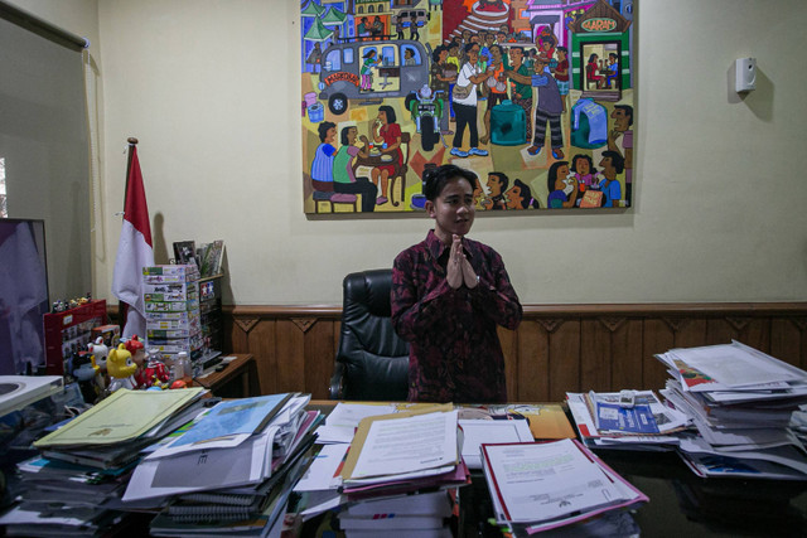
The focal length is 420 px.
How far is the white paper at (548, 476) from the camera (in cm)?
76.1
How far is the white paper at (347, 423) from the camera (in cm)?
113.7
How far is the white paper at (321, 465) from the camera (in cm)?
87.4
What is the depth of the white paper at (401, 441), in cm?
77.2
